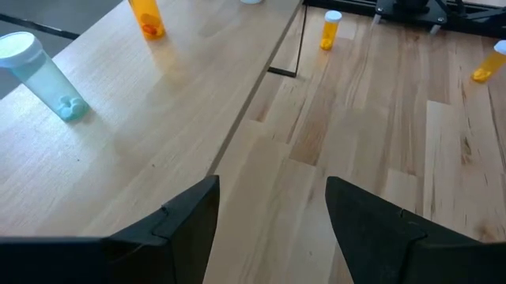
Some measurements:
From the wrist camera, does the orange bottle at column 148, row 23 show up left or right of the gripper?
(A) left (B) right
(A)
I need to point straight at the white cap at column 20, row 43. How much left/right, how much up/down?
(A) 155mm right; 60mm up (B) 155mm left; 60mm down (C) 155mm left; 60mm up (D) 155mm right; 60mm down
(C)
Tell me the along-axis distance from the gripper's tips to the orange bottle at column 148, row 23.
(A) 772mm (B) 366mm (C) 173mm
(C)
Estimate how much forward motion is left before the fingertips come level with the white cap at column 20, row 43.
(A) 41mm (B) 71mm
(B)
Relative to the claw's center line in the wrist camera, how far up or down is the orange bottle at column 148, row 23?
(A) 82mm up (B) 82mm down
(A)
